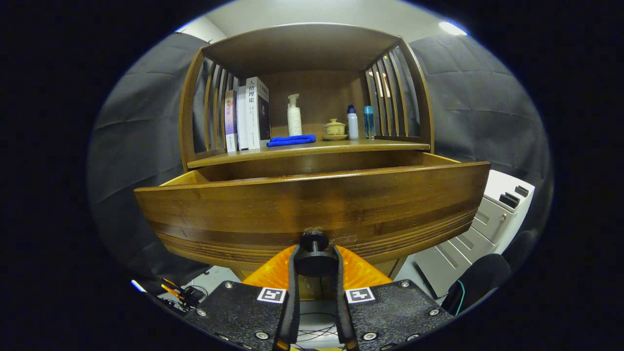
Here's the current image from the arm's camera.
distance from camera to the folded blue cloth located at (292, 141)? roughly 17.6in
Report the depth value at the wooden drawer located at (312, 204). roughly 5.7in
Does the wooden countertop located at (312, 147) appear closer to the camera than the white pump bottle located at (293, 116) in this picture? yes
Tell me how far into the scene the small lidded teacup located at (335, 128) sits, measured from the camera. roughly 18.9in
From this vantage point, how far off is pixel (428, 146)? roughly 10.7in
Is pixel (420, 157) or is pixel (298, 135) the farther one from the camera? pixel (298, 135)
